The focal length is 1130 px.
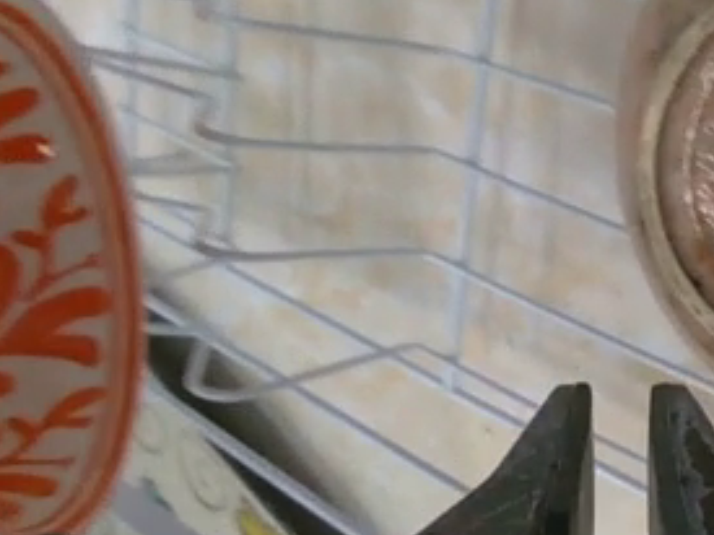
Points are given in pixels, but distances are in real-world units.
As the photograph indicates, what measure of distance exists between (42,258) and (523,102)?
0.15m

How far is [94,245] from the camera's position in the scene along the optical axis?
249mm

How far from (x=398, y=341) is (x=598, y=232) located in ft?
0.34

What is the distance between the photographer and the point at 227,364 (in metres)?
0.48

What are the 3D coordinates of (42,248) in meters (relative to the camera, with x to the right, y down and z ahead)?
(-0.058, -0.004, 0.237)

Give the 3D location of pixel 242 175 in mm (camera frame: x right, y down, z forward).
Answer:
(-40, -34, 441)

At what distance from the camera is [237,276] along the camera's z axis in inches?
17.89

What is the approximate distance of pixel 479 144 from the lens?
341mm

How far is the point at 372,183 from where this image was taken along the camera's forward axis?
0.39 metres

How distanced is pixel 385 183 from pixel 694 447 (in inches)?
10.83

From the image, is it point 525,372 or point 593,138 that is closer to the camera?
point 593,138

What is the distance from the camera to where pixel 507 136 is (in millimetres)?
334

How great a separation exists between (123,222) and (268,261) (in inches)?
6.77

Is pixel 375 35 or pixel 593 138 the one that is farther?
pixel 375 35

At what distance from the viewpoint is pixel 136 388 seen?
9.99 inches

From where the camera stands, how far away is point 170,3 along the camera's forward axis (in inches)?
17.68

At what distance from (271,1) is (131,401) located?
0.19 metres

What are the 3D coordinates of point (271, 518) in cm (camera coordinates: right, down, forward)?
(-2.9, 9.4, 44.3)

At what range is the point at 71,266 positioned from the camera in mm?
243

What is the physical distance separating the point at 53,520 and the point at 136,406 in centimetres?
3.0
